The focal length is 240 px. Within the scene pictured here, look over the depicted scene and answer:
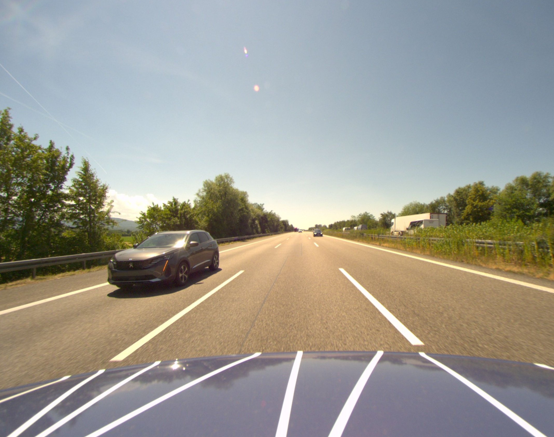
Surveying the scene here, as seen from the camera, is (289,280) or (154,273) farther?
(289,280)

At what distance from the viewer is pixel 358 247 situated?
715 inches

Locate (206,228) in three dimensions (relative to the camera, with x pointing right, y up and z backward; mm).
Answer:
(-9784, -1570, -34640)

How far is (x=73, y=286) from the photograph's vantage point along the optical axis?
8.54m

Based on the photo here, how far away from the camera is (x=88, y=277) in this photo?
10.4m

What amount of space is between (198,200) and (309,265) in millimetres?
34721

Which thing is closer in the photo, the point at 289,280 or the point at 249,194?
the point at 289,280

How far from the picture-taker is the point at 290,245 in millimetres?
23101

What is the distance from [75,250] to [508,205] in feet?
148

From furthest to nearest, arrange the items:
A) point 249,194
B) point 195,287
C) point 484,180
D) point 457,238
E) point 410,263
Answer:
point 249,194
point 484,180
point 457,238
point 410,263
point 195,287

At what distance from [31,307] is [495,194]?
178 ft

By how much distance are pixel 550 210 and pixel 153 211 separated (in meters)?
48.2

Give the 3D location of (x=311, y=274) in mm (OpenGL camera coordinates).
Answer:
(1273, -2033, -8313)

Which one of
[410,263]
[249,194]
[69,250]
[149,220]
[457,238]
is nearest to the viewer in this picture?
[410,263]

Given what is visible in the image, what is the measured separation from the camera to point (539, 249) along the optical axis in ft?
22.9

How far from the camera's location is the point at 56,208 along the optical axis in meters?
13.8

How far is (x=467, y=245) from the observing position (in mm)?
9938

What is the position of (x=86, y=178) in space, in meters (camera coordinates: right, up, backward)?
(-11.28, 2.33, -15.68)

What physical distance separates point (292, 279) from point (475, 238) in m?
8.73

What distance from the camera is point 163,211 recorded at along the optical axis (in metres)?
25.2

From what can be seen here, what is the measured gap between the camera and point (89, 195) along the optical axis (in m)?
16.0

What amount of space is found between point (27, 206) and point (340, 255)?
16213 mm

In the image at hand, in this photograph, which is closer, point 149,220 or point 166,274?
point 166,274
